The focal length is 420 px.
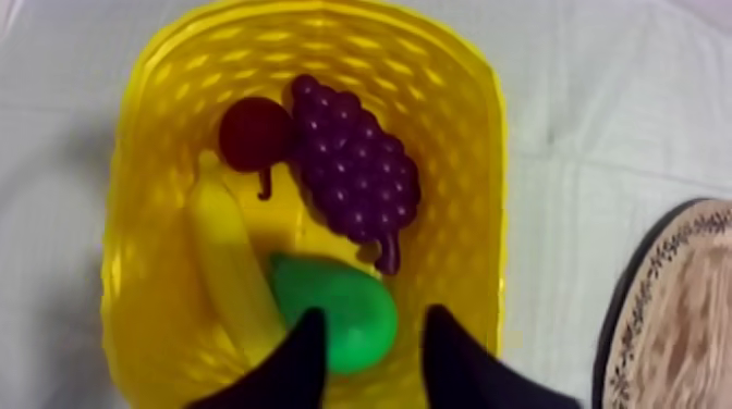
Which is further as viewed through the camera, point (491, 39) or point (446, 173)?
point (491, 39)

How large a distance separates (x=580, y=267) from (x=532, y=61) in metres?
0.175

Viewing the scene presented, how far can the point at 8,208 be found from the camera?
275 mm

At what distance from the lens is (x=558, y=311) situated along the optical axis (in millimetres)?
302

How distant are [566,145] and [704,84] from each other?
227 millimetres

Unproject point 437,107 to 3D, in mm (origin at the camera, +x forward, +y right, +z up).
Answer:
(240, 42, 60)

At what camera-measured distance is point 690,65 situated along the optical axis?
1.116ft

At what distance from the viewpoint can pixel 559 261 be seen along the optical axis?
1.004 ft

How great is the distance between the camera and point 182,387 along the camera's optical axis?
189 millimetres

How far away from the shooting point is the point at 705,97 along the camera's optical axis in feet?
1.107

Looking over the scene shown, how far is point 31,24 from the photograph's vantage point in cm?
29.1

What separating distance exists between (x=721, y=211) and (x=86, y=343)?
0.600m

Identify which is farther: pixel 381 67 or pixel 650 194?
pixel 650 194

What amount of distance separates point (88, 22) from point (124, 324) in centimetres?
29.2

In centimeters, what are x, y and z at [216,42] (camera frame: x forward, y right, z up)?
(21.4, -8.4, 9.4)

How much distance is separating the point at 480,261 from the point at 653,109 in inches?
10.79

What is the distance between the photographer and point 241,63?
236 millimetres

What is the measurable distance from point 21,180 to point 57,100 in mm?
77

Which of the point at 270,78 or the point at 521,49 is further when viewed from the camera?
the point at 521,49

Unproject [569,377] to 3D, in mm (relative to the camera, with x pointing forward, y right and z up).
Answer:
(297, 167, -139)

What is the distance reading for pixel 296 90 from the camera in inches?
10.10
